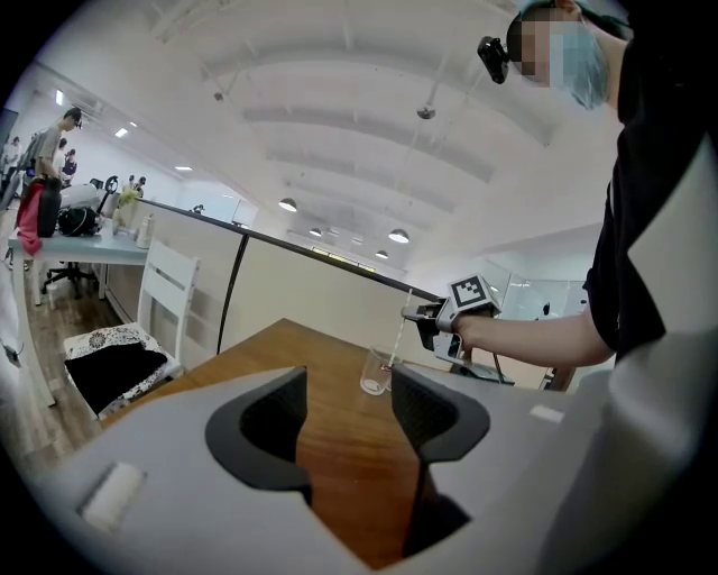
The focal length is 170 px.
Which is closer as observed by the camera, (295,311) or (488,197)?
(295,311)

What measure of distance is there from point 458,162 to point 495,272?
2548mm

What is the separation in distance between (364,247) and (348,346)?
6430 millimetres

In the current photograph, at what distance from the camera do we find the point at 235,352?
31.7cm

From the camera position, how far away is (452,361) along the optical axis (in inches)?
9.92

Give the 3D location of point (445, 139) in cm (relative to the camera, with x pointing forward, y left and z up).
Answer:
(219.4, -154.7, 253.9)

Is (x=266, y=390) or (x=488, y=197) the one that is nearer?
(x=266, y=390)

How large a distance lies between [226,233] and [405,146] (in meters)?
3.538

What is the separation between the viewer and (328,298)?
629mm

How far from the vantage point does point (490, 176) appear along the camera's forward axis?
2456 millimetres

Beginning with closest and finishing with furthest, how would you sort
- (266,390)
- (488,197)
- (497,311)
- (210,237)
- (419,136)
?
(266,390) < (497,311) < (210,237) < (419,136) < (488,197)

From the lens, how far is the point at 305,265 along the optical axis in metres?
0.625

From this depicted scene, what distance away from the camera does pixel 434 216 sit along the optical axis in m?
4.393

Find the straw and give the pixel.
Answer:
(398, 338)

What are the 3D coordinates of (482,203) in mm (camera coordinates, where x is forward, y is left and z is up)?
(2833, -2613, 1702)

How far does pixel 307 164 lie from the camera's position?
388.8cm

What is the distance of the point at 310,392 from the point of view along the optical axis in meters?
0.300

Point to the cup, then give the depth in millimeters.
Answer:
(375, 371), 357 millimeters

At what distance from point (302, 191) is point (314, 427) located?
618.3 centimetres
